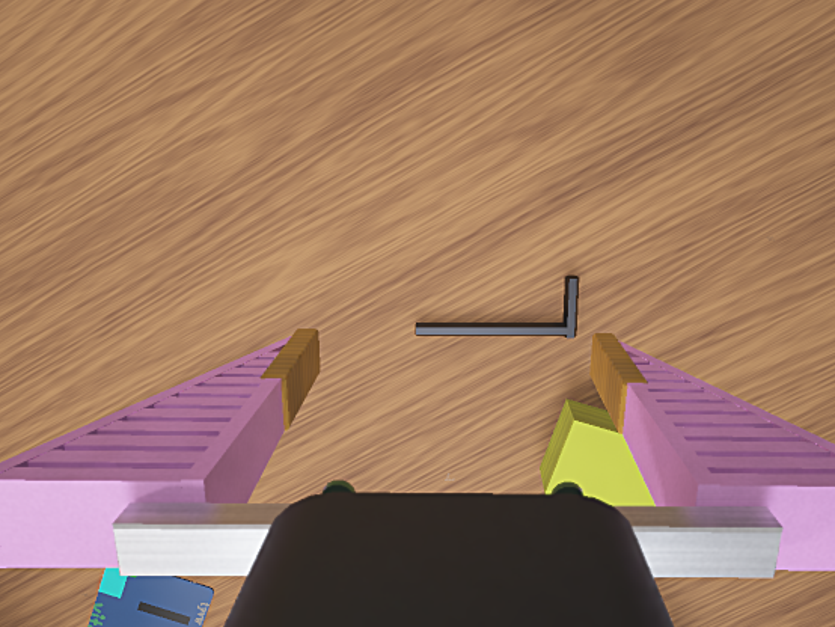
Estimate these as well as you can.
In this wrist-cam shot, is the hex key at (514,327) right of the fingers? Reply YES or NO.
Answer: YES.
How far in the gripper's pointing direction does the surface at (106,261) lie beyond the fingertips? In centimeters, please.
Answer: 9.8 cm.
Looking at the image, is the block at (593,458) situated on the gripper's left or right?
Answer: Right.
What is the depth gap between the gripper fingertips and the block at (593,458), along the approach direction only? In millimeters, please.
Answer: 74 mm.
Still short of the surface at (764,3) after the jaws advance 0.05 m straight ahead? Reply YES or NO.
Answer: YES.
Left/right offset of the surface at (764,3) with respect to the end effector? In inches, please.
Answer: Right by 4.8 in.
